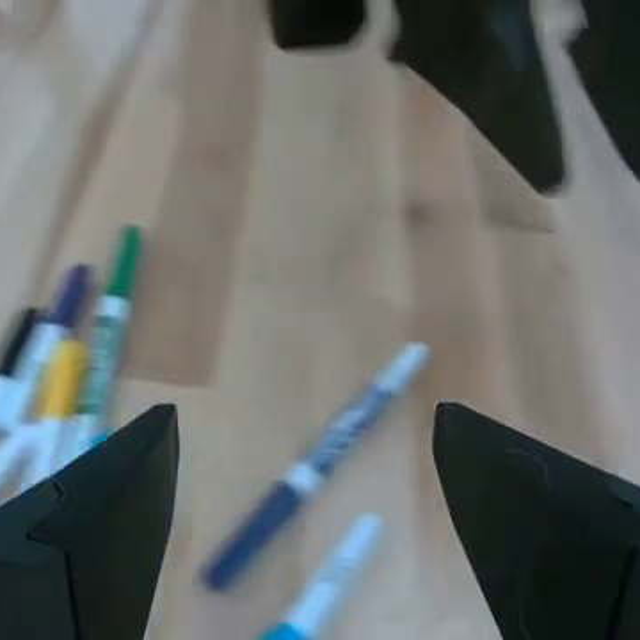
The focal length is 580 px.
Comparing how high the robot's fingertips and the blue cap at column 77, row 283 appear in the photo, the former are lower.
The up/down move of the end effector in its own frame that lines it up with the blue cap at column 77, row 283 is 2.4 cm down.
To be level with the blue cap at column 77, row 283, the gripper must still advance 17.0 cm.
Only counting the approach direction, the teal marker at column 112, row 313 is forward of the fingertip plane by 15.4 cm.
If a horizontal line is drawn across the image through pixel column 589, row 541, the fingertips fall above it.
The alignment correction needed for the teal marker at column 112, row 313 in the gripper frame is 7.4 cm to the left and 3.3 cm down.
